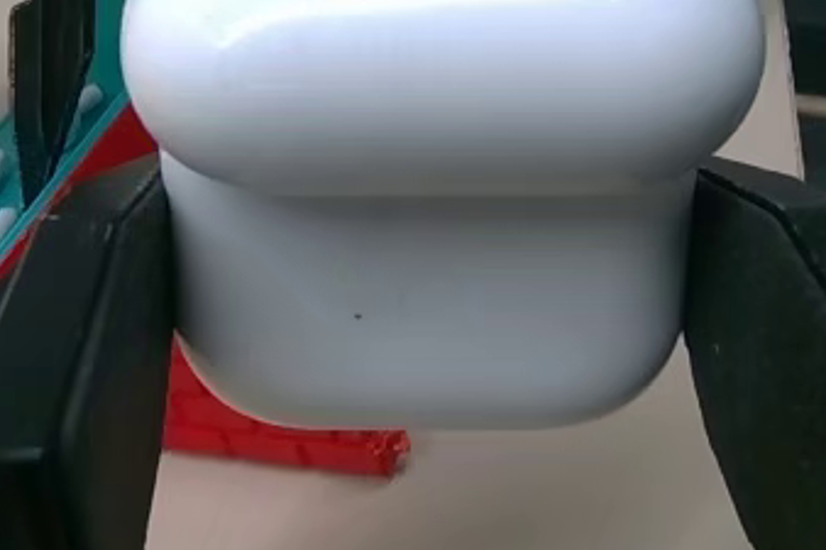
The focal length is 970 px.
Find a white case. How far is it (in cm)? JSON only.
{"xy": [441, 169], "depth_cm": 7.2}
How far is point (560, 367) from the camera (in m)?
0.086
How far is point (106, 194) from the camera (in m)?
0.085
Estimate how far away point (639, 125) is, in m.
0.069
